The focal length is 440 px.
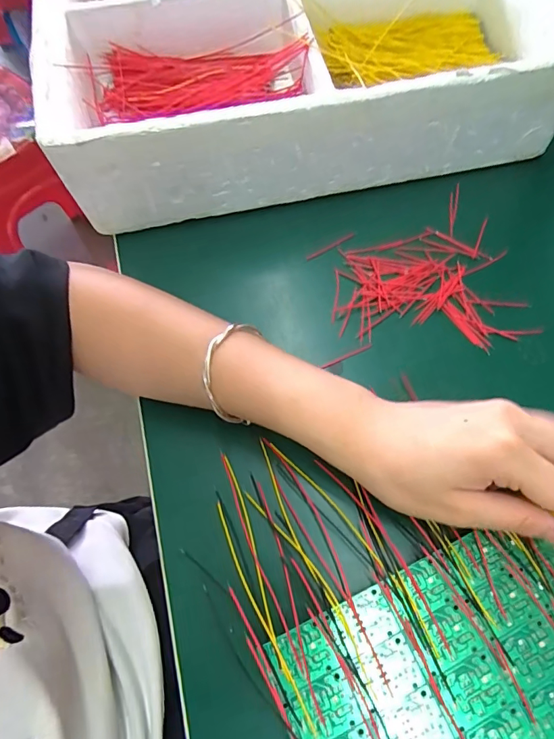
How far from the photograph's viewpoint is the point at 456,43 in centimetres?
37.7

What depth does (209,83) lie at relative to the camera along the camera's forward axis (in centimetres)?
40.2

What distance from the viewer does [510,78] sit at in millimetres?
300

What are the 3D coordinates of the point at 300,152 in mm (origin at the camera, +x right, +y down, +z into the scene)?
(22, -151, 327)

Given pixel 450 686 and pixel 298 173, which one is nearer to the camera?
pixel 450 686

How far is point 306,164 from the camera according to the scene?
33.6 centimetres

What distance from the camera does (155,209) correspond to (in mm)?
355

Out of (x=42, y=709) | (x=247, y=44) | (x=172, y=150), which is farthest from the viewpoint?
(x=247, y=44)

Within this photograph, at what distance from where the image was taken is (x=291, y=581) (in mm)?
233

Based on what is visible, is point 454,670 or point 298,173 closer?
point 454,670

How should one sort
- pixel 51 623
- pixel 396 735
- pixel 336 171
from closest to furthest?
pixel 396 735 < pixel 51 623 < pixel 336 171

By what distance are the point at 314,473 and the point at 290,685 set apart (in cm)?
11.0

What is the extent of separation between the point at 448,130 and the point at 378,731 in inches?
15.06

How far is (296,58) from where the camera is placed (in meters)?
0.35

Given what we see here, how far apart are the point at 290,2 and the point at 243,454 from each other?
1.119 ft

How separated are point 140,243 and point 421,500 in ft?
0.99

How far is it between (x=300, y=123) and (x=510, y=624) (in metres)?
0.33

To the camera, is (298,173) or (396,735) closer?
(396,735)

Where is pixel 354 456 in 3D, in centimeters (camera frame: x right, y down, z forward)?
(4.2, 4.6, 21.9)

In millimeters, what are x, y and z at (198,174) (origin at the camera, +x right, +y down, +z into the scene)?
(-50, -134, 333)

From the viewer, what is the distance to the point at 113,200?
1.127ft

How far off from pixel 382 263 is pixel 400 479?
186 millimetres

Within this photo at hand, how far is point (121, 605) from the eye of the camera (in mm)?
343
